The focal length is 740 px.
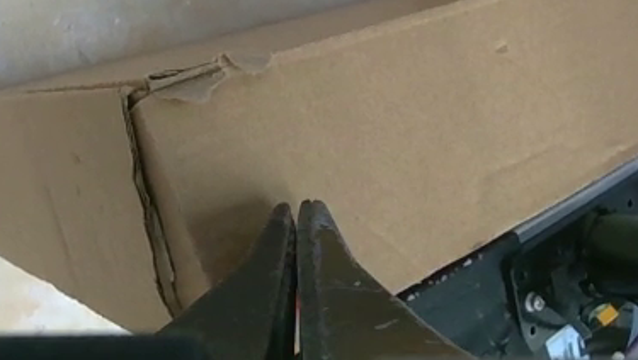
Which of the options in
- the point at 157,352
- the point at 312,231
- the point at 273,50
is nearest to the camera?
the point at 157,352

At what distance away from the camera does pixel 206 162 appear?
14.4 centimetres

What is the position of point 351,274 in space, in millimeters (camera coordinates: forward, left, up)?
(104, -4, -13)

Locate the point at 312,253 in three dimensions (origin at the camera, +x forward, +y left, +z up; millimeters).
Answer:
(113, 1, -11)

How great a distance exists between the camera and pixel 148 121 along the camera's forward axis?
5.47 inches

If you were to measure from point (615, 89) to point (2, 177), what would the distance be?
7.68 inches

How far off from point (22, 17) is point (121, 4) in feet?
0.145

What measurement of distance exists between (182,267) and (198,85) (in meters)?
0.036

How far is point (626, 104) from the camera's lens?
0.228 metres

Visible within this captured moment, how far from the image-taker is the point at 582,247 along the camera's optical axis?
536 millimetres

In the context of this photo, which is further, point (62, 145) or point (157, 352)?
point (62, 145)

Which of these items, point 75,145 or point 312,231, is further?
point 75,145

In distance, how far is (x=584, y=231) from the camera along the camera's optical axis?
53.8 centimetres

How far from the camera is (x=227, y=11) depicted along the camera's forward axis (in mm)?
357

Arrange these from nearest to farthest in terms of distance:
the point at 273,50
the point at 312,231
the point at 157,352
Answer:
the point at 157,352 → the point at 312,231 → the point at 273,50

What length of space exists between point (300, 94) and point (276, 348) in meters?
0.087

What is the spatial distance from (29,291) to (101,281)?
0.478ft

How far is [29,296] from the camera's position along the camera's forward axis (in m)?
0.310

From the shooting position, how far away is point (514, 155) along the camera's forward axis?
0.196 metres

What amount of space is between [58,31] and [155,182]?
0.631ft

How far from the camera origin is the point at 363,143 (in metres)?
0.167

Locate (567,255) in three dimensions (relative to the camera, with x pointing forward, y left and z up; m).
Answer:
(0.531, -0.176, -0.053)
